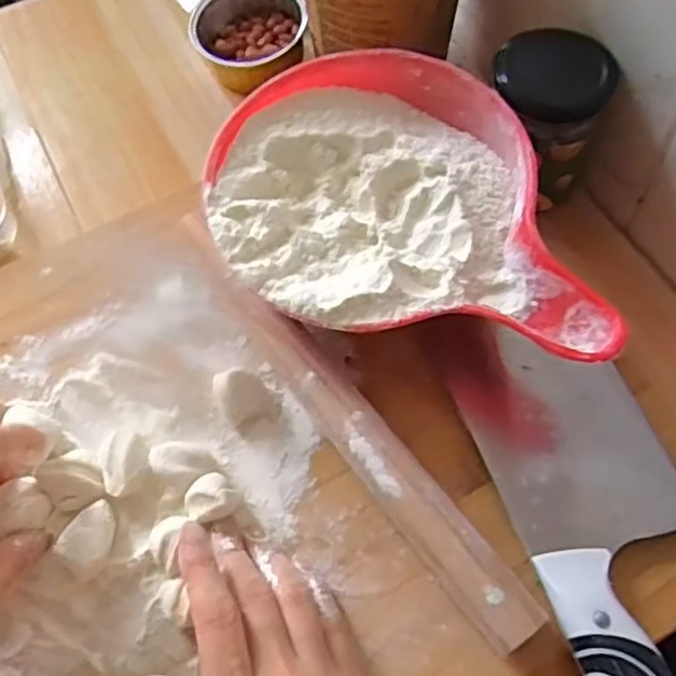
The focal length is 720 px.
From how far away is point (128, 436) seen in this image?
35.6 cm

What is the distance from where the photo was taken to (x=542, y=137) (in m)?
0.383

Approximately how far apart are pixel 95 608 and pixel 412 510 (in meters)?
0.153

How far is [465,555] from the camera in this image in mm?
313

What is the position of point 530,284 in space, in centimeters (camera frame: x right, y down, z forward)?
(9.3, -2.6, 34.8)

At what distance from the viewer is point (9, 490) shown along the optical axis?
333mm

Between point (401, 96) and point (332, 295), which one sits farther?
point (401, 96)

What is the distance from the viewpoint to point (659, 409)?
371 millimetres

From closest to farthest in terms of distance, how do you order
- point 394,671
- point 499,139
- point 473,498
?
point 394,671
point 473,498
point 499,139

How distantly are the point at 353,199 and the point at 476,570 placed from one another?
0.199 m

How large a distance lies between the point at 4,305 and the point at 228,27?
259mm

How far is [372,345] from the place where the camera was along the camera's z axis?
0.391 meters

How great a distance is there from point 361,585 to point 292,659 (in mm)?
54

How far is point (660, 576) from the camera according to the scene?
0.332m

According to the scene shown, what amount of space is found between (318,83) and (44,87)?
0.774ft

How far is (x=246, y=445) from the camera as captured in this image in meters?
0.365

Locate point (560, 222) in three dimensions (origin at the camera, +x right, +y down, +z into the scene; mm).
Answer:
(133, -69, 433)

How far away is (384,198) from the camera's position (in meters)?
0.392

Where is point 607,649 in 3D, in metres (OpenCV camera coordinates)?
(0.111, 0.129, 0.298)

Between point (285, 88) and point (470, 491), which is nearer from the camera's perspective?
point (470, 491)

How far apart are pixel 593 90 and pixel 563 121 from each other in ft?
0.069

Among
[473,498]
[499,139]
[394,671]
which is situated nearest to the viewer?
[394,671]

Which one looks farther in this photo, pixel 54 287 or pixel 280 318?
pixel 54 287
